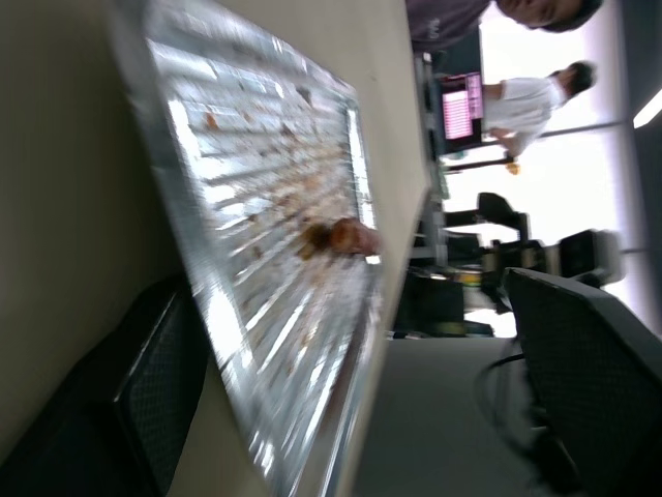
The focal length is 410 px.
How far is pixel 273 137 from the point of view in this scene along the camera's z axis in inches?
5.96

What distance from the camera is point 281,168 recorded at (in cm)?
15.6

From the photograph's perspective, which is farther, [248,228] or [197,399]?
[248,228]

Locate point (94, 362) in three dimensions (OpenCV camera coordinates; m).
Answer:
(-0.036, 0.017, 0.061)

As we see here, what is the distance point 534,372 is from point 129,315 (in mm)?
85

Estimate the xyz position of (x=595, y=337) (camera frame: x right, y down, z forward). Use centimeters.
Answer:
(4.5, 1.5, 6.8)

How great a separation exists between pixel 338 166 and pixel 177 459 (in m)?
0.177

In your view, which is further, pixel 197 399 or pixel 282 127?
pixel 282 127

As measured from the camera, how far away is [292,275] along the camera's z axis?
0.153 metres

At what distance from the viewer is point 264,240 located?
0.134 meters

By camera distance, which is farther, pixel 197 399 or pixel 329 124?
pixel 329 124

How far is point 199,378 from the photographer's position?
80mm

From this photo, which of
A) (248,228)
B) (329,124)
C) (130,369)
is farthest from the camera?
(329,124)

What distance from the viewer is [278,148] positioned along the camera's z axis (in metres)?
0.155

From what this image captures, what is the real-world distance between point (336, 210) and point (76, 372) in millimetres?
163

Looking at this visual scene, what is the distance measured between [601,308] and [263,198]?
0.330ft

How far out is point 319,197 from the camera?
191 millimetres

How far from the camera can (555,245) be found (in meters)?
0.358

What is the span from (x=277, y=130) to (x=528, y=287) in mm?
105

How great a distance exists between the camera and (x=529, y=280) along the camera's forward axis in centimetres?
9.2

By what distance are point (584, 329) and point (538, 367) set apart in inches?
0.86

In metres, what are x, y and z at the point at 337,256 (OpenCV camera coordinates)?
(0.003, 0.003, 0.207)

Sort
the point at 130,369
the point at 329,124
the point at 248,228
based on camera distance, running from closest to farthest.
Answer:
1. the point at 130,369
2. the point at 248,228
3. the point at 329,124
